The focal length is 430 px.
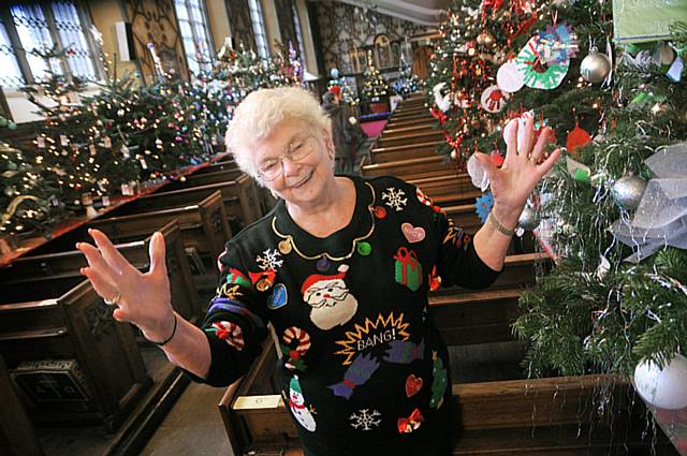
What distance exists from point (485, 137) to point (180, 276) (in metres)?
2.44

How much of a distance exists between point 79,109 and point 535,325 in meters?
5.12

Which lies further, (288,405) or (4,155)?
(4,155)

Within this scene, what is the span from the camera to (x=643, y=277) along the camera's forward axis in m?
0.75

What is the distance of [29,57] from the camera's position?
5809mm

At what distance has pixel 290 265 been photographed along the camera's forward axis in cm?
107

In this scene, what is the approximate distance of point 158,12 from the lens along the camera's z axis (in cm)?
869

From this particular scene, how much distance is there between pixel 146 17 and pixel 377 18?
12377 millimetres

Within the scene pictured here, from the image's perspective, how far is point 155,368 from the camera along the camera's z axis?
10.1ft

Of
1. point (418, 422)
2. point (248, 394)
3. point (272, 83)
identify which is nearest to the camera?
point (418, 422)

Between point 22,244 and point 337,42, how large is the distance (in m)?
18.1

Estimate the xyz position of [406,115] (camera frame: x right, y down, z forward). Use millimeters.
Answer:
(1298, -2330, 8938)

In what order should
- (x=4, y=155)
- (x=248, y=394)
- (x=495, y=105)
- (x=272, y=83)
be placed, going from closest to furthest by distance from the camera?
(x=248, y=394) < (x=495, y=105) < (x=4, y=155) < (x=272, y=83)

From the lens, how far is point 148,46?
814cm

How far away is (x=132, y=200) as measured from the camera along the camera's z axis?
4781mm

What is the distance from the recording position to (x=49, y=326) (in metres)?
2.45

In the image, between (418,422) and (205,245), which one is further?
(205,245)

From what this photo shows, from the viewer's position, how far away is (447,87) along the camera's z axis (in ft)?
13.9

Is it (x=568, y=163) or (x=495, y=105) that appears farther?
(x=495, y=105)

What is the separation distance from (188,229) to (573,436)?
341 cm

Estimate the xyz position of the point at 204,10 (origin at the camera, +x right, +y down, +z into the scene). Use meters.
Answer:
(-3.47, -5.43, 10.78)

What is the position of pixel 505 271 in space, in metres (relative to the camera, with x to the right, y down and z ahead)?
(0.80, 0.22, 2.15)

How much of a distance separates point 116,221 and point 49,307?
1718 millimetres
